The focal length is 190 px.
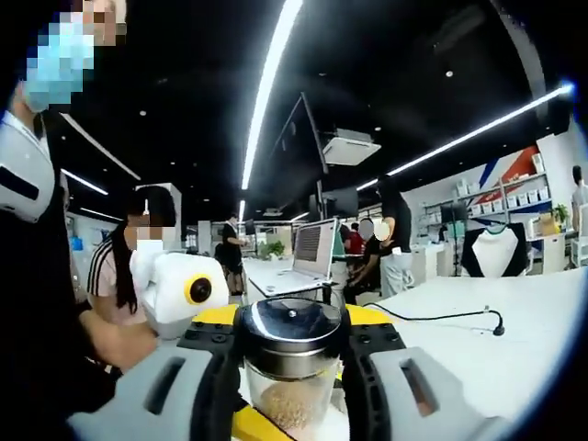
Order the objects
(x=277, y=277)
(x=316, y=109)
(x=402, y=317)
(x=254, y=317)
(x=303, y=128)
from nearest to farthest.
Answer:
(x=254, y=317), (x=402, y=317), (x=303, y=128), (x=277, y=277), (x=316, y=109)

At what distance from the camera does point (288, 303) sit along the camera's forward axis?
0.357 ft

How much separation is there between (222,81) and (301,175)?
211.1cm

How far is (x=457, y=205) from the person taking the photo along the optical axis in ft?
8.629

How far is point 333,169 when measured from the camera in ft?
14.864

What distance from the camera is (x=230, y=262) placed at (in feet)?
12.176

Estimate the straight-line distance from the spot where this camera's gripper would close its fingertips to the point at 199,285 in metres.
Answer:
0.082

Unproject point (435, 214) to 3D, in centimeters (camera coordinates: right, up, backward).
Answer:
(402.8, 15.4, -434.6)

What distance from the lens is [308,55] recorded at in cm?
169.0

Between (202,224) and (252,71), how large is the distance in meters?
4.772

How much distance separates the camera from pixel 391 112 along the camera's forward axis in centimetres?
252.1

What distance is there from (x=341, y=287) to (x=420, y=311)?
161.0 centimetres

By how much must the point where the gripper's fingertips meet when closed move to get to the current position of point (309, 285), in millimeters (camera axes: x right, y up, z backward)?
(53, -181, -546)

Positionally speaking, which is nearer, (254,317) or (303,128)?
(254,317)

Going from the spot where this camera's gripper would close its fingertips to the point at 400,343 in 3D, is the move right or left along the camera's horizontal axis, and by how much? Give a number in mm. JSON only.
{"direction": "right", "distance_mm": 33}

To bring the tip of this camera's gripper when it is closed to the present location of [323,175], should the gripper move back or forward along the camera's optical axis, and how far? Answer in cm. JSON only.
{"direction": "forward", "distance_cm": 48.8}

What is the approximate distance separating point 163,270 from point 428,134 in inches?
171.71

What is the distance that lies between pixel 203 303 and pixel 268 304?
0.214ft

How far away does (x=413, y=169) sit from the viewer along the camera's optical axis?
14.818 ft

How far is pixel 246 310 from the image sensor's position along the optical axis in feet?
0.323

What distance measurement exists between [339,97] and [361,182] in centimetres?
307.4

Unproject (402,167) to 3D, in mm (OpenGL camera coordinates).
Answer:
(2509, 1178, -3730)

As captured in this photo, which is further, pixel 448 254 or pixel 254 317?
pixel 448 254

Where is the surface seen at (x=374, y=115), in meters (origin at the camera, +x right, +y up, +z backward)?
(1.373, 1.732, -2.655)

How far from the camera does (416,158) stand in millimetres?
3313

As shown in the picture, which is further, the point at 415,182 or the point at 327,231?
the point at 415,182

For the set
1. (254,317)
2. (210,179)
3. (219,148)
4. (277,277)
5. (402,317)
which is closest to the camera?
(254,317)
